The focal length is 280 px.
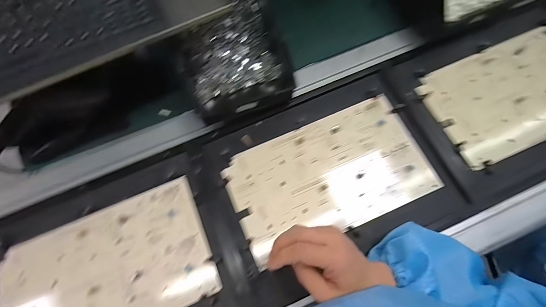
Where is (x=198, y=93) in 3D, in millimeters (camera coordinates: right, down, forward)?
(-119, -96, 454)

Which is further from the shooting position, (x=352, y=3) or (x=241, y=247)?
(x=352, y=3)

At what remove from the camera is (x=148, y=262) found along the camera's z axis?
0.399m

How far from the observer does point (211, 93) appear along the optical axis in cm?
45.8

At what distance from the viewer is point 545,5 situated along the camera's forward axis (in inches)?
19.07

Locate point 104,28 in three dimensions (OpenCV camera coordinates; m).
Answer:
(-0.197, -0.146, 0.333)

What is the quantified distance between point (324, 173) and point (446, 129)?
21.4 centimetres

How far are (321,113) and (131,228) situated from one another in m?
0.340

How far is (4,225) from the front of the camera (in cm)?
41.5

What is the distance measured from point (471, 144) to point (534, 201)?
0.901 ft

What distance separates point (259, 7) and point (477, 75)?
385 mm

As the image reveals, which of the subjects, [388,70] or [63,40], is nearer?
[63,40]

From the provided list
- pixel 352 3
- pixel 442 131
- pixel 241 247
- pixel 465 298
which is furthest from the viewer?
pixel 352 3

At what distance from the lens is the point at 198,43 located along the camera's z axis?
48.1cm

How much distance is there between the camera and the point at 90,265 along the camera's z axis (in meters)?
0.407

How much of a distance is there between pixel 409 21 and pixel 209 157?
0.417m

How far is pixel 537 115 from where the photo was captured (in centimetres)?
45.1

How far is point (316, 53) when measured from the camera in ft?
2.321

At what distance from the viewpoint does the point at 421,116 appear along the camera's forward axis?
45.1 cm

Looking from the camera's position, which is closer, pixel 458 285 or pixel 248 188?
pixel 458 285

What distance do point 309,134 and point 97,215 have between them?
1.132ft

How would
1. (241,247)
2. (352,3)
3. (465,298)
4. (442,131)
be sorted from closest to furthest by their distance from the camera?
1. (465,298)
2. (241,247)
3. (442,131)
4. (352,3)

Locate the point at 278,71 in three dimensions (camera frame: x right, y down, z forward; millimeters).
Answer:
(9, -135, 466)
